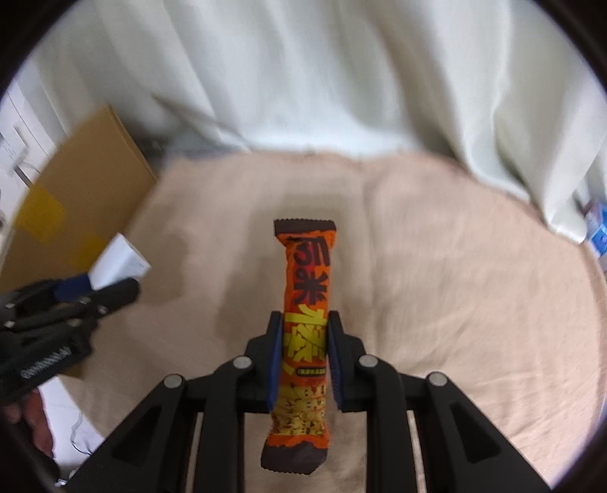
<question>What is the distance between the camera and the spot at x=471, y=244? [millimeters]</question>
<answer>170</answer>
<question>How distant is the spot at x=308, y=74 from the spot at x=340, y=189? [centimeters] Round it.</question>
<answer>14</answer>
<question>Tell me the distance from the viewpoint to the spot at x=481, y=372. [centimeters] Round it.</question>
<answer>12</answer>
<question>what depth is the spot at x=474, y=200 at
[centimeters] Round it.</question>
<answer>19</answer>
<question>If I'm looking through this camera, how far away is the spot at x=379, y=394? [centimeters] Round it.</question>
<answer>6</answer>
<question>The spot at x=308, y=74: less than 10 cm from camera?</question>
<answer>no</answer>
